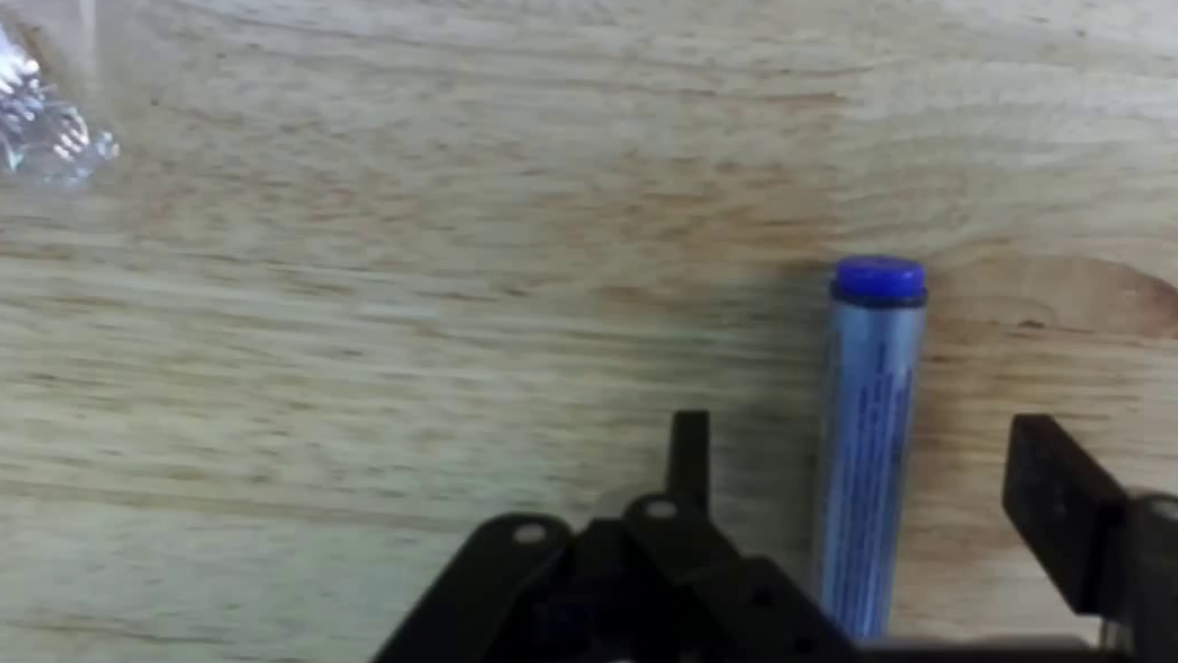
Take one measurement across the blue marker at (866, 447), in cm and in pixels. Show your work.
Physical size ≈ 1.7 cm
Edges: (821, 444), (905, 450)
Size in pixels = √((905 − 821)² + (450 − 444)²) = 84 px
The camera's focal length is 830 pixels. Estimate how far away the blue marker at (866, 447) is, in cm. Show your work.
Distance from the camera = focal length × physical size ÷ size in pixels = 830 × 1.7 ÷ 84 = 16.8 cm
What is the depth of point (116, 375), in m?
0.175
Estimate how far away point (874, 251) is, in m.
0.168
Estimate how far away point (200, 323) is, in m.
0.172
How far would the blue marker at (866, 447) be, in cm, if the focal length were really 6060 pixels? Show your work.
Distance from the camera = focal length × physical size ÷ size in pixels = 6060 × 1.7 ÷ 84 = 122.6 cm
